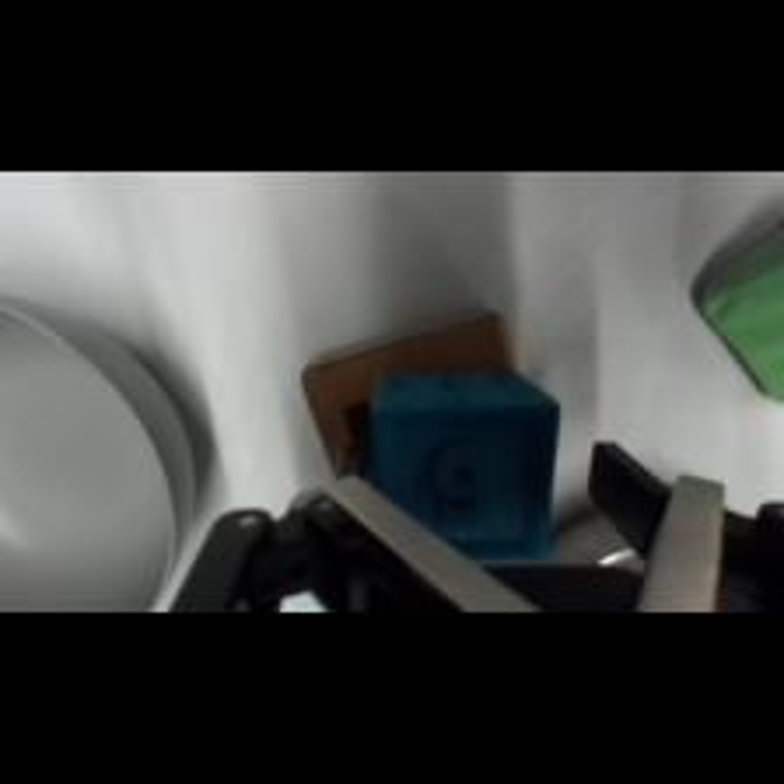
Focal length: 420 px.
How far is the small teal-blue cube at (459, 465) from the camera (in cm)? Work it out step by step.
Real span ≈ 5.8 cm
Opposite edges: (372, 465), (551, 465)
Span in the image = 551 - 372 = 179 px
Depth = focal length * real span / span in the image = 420 * 5.8 / 179 = 13.6 cm
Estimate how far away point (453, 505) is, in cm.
13.9
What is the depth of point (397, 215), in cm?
19.5
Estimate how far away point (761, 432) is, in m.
0.22
